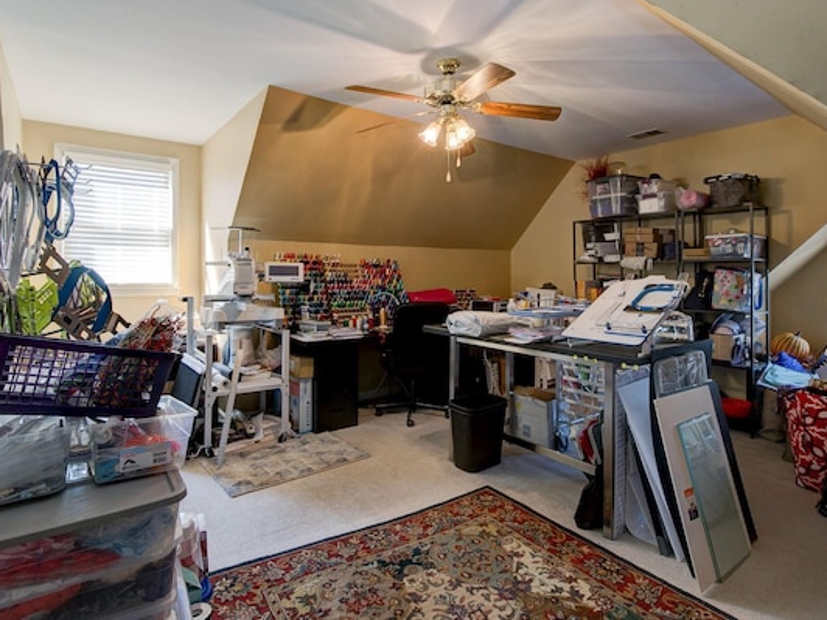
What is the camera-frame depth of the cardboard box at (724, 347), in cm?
384.3
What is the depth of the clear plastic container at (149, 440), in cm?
117.5
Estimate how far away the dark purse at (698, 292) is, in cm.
416.8
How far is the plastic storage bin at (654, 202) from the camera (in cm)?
422.7
